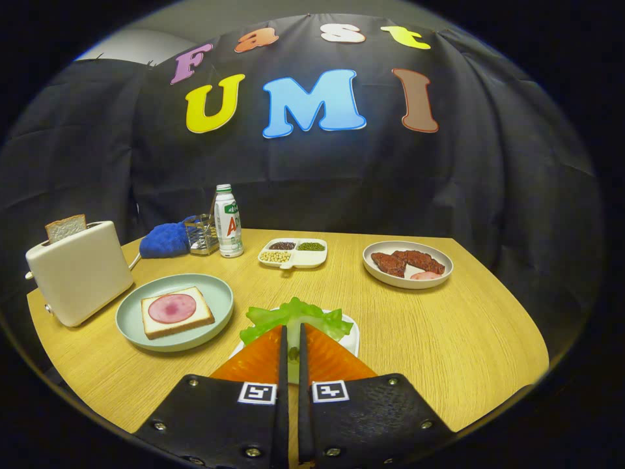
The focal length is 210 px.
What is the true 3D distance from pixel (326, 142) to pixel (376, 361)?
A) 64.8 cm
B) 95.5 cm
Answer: A)
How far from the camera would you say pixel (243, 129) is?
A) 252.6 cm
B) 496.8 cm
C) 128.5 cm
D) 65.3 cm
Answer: D)
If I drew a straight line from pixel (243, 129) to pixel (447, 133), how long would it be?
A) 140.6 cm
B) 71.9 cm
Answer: B)
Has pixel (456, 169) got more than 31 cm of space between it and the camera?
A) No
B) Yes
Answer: B)
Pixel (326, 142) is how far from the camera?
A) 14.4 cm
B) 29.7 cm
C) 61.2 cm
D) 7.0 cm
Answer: C)
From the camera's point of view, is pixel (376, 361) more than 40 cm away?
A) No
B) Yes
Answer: A)
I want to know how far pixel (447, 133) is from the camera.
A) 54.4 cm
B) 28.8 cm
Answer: A)
